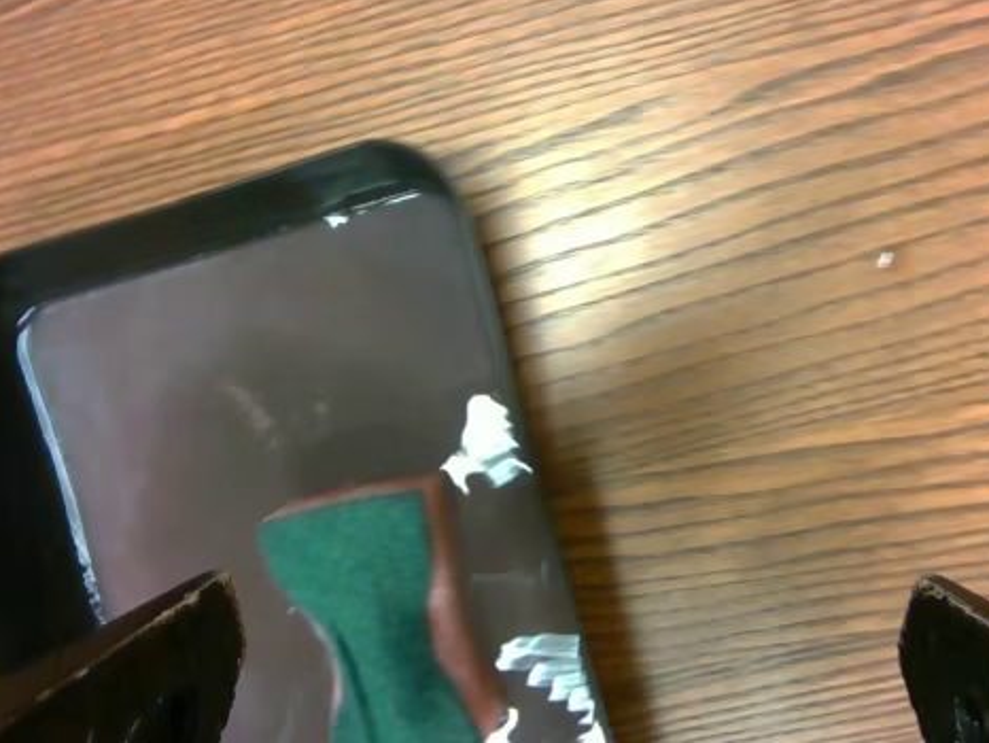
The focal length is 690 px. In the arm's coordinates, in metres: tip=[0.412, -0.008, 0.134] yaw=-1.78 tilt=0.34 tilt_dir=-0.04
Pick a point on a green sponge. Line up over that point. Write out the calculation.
Green sponge: pixel (346, 548)
Going straight down, the gripper lands at: (595, 421)
Error right in the picture ≈ -0.076 m
Error up in the picture ≈ -0.036 m
Picture right, in the arm's axes = (cos(yaw), sin(yaw)) = (cos(-1.78), sin(-1.78)) = (-0.208, -0.978)
Picture up, in the arm's axes = (-sin(yaw), cos(yaw)) = (0.978, -0.208)
Move = error right × picture right + error up × picture up = -0.076 × (-0.208, -0.978) + (-0.036) × (0.978, -0.208) = (-0.019, 0.082) m
Goal = tip + move = (0.412, -0.008) + (-0.019, 0.082) = (0.393, 0.074) m
Length of the move = √((-0.019)² + 0.082²) = 0.084 m
Lined up already (within 0.02 m)? 0.084 ≥ 0.02, so no
